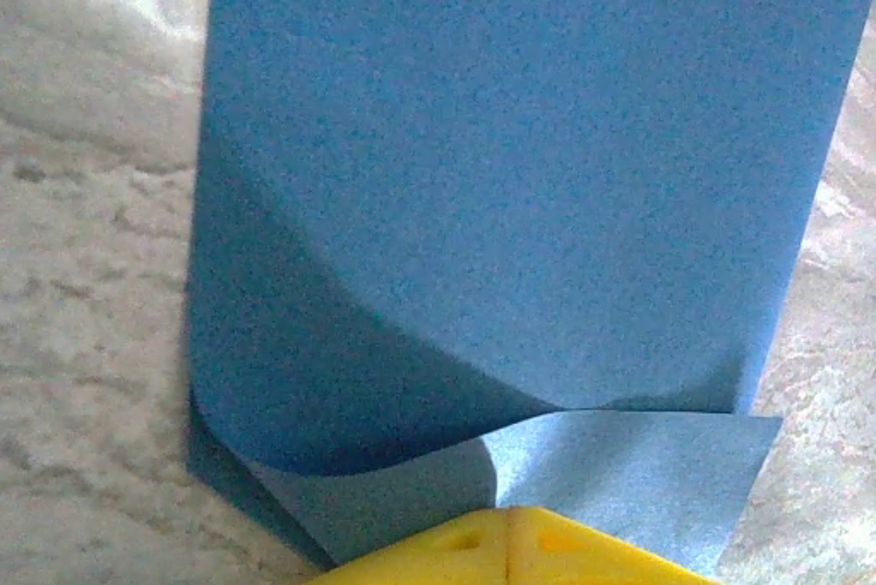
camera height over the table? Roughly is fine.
Approx. 60 mm.

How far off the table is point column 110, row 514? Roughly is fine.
Approx. 0 mm.

